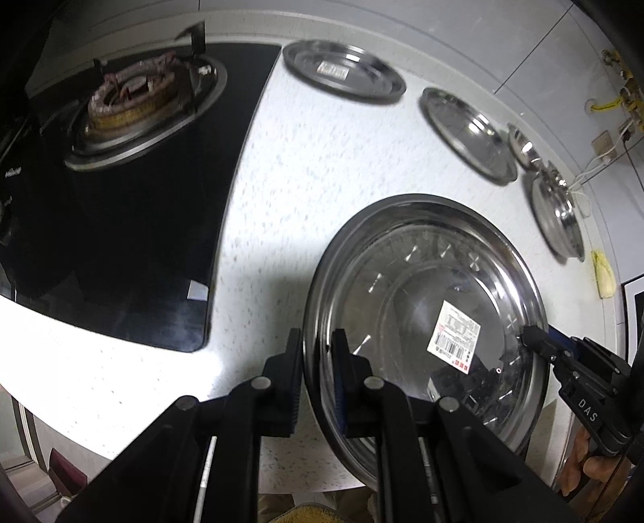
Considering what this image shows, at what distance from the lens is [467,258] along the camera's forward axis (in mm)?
175

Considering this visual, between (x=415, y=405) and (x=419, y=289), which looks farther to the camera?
(x=419, y=289)

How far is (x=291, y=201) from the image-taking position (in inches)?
7.06

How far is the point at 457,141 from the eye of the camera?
0.25m

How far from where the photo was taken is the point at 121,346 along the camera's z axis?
12.2 cm

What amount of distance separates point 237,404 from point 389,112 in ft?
1.02

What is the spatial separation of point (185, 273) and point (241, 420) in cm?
11.3

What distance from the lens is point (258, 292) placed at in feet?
0.51

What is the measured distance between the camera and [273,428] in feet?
0.22

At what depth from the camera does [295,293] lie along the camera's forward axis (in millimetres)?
162

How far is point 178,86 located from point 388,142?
0.727 ft

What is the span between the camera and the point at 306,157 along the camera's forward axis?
0.19 meters

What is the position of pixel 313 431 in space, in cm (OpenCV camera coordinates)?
(-0.4, 10.7, 13.9)

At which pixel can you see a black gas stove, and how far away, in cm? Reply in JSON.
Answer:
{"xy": [133, 161], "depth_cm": 15.0}

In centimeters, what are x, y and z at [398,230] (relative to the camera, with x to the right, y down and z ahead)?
(5.3, -2.7, 15.9)

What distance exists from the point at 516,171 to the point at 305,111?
327 mm

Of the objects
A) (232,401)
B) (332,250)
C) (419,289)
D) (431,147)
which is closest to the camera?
(232,401)

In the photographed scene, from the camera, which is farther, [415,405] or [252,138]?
[252,138]
